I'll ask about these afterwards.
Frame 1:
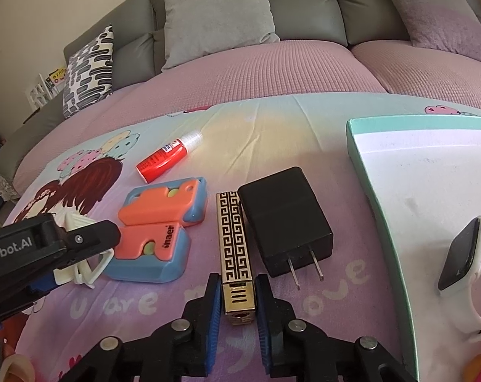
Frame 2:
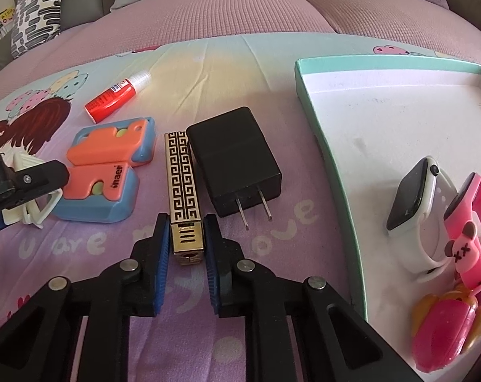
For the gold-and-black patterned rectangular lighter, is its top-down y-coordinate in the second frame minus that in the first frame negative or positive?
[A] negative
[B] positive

A

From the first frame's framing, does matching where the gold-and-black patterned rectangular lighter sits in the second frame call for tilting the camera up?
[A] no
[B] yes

A

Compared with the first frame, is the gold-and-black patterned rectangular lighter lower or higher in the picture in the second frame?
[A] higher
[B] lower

A

